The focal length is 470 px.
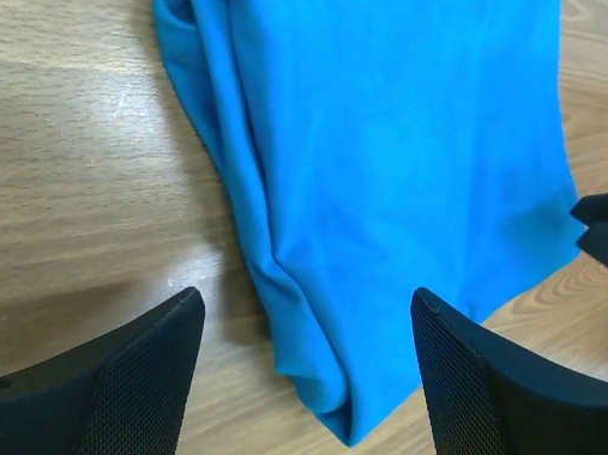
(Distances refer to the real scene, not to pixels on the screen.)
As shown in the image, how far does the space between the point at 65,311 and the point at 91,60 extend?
0.254 feet

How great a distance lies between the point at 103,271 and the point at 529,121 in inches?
9.35

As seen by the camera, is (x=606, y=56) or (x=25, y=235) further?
(x=606, y=56)

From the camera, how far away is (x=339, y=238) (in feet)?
0.61

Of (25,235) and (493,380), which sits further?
(25,235)

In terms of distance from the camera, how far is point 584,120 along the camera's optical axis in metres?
0.35

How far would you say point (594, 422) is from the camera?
1.85 inches

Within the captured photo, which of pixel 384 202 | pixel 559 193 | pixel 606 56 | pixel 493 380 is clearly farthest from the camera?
pixel 606 56

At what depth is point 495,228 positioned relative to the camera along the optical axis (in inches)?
10.03

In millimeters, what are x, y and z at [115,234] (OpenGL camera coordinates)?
(-61, -2, -154)

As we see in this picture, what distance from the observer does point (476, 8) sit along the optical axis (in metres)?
0.22

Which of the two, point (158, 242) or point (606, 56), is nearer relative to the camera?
point (158, 242)

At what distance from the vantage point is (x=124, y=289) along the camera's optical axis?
15.9 cm

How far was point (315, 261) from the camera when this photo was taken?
0.18 m

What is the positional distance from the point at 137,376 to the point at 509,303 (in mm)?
290

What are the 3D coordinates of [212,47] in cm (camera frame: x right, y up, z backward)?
(-2.8, 5.5, -14.5)

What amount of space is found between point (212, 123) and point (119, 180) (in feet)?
0.12

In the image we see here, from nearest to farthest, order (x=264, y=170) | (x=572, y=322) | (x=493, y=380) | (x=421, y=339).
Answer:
(x=493, y=380)
(x=421, y=339)
(x=264, y=170)
(x=572, y=322)

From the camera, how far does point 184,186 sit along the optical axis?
0.17 m

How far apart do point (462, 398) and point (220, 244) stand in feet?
0.36

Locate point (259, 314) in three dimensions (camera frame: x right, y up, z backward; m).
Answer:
(-0.018, -0.036, -0.194)

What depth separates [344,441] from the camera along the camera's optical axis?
0.20 metres

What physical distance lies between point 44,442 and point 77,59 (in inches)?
4.42
